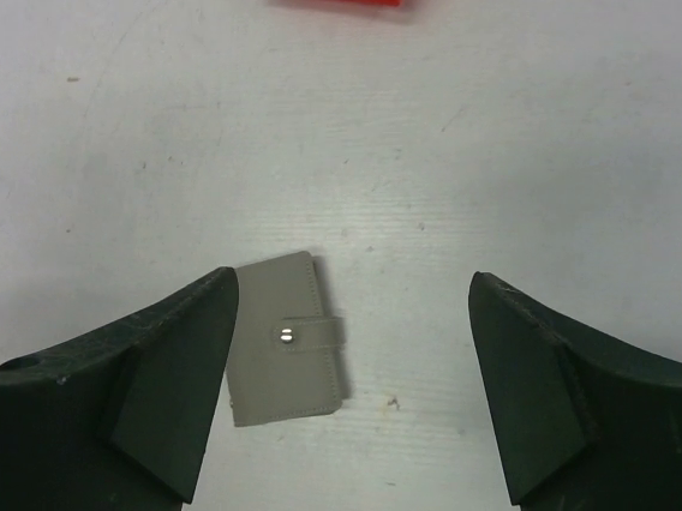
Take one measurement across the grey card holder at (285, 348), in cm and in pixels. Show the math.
Actual span ≈ 10.6 cm
Edge pixels: (269, 260), (293, 418)
Span in the image = √((293 − 269)² + (418 − 260)²) = 160 px
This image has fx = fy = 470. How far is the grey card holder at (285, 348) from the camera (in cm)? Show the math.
Distance from the camera = focal length × actual span ÷ span in the image = 470 × 10.6 ÷ 160 = 31.1 cm
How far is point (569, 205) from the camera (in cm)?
29.5
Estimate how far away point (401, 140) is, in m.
0.327
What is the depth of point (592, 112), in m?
0.300
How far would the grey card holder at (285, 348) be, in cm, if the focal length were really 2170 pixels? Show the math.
Distance from the camera = focal length × actual span ÷ span in the image = 2170 × 10.6 ÷ 160 = 143.8 cm
